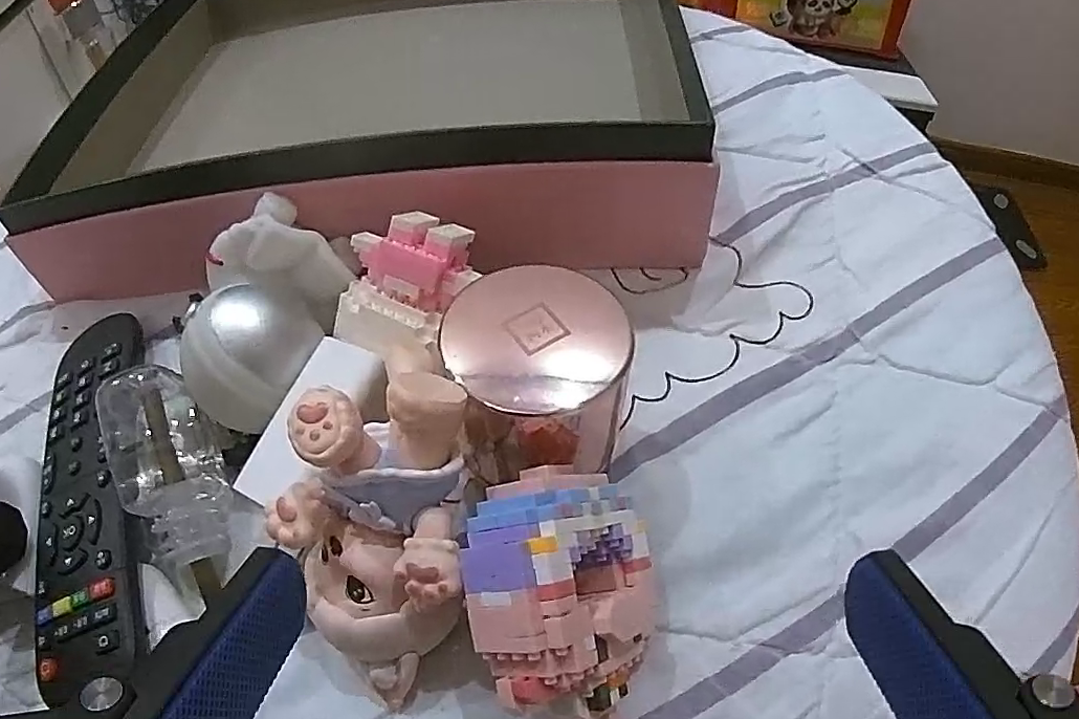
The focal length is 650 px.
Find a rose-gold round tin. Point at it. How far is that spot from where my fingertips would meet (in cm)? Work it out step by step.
Where the fingertips would meet: at (577, 551), depth: about 12.9 cm
Rose-gold round tin: at (540, 348), depth: about 14.7 cm
Forward = object depth - fingertip depth = 14.7 - 12.9 = 1.8 cm
Right of the fingertips: about -0.8 cm
Down from the fingertips: about -4.2 cm
Straight-line distance = sqrt(forward^2 + right^2 + down^2) = sqrt(1.8^2 + (-0.8)^2 + (-4.2)^2) = 4.6 cm
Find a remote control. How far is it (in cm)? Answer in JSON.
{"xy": [91, 627], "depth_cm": 12.7}
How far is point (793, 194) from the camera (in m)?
0.240
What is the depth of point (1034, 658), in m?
0.141
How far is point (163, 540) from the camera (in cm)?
15.5
